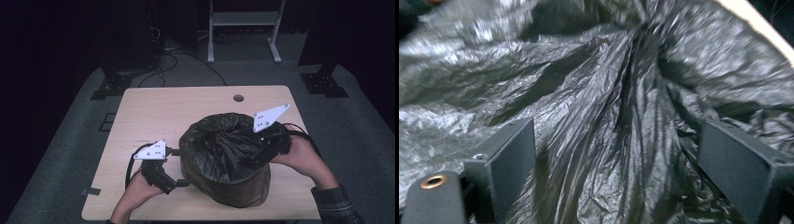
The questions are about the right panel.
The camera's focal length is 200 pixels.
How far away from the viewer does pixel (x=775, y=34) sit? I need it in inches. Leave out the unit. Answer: 17.1
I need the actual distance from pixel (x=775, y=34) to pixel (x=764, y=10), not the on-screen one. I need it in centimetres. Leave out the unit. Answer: 115.6
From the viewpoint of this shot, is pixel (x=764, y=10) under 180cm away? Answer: yes
